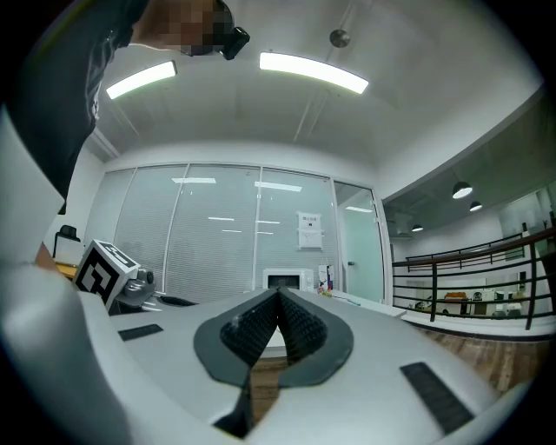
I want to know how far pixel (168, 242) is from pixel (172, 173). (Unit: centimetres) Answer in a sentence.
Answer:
Taking depth into account, pixel (168, 242) and pixel (172, 173) are 102.9 cm apart.
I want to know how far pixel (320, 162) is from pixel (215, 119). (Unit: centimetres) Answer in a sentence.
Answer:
Taking depth into account, pixel (320, 162) and pixel (215, 119) are 204.5 cm apart.
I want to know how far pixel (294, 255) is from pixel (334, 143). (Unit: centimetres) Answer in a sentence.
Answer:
Taking depth into account, pixel (294, 255) and pixel (334, 143) are 224.7 cm apart.
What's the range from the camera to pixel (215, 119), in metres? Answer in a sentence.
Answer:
The camera sees pixel (215, 119) at a depth of 1.911 m.
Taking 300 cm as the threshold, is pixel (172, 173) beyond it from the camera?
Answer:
no
